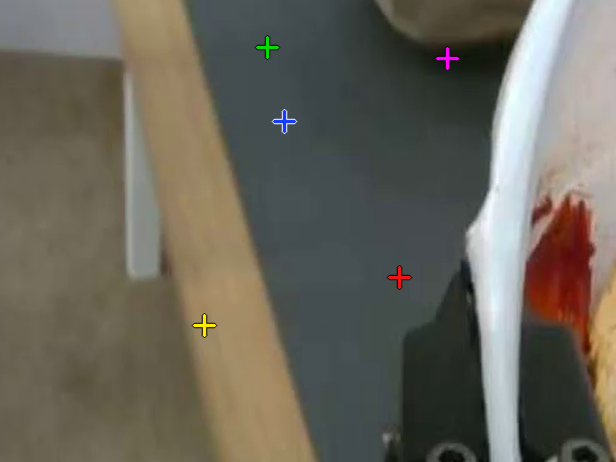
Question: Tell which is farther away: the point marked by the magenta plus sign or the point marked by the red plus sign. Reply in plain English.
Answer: The point marked by the magenta plus sign, it's more distant.

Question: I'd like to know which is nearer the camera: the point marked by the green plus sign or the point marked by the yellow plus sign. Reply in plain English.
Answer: The point marked by the yellow plus sign sits closer.

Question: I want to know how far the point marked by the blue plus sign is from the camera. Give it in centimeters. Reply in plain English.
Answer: Its depth is about 38.6 centimetres.

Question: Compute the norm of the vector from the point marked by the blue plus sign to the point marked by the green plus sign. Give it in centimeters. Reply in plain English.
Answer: My estimate is 5.1 centimetres.

